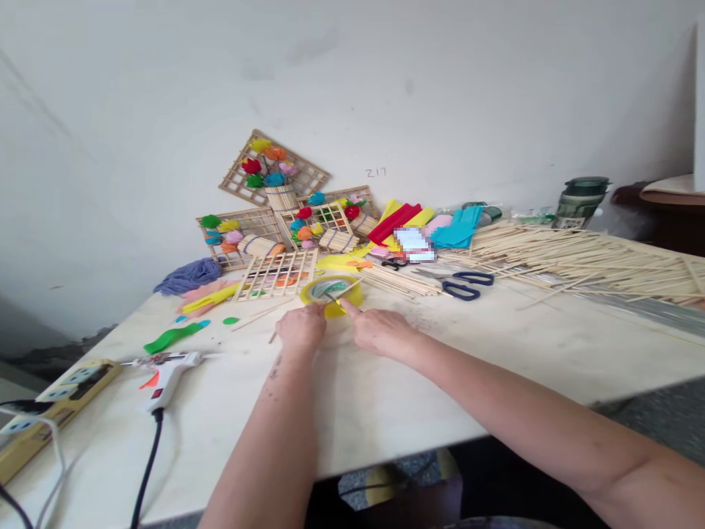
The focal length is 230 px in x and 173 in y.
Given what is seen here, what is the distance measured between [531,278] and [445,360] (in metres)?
0.336

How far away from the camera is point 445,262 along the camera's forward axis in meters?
0.556

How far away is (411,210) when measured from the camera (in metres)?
0.728

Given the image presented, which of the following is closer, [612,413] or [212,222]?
[212,222]

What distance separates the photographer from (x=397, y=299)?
1.504ft

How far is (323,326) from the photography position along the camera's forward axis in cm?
35.8

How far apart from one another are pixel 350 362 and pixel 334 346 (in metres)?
0.046

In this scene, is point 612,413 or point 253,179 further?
point 612,413

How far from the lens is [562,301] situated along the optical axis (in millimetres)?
380

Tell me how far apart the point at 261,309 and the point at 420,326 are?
335mm

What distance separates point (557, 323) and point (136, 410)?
61.8 cm

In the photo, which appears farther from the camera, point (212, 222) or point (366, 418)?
point (212, 222)

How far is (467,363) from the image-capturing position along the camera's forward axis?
232 mm

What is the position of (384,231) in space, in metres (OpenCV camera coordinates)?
(0.090, -0.123, 0.644)

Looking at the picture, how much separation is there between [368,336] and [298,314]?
13.1cm

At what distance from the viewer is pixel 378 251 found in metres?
0.636

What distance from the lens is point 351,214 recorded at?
2.210 ft

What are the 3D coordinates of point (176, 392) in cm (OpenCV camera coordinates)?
(-26.1, 25.2, 35.5)

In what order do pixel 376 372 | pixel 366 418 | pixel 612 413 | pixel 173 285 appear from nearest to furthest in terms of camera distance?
pixel 366 418, pixel 376 372, pixel 173 285, pixel 612 413

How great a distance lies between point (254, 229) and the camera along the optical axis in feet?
2.363

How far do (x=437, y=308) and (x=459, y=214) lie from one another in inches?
18.82

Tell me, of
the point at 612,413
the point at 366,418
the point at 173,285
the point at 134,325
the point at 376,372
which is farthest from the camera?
the point at 612,413

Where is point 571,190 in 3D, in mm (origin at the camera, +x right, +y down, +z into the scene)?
(539, -241, 540)
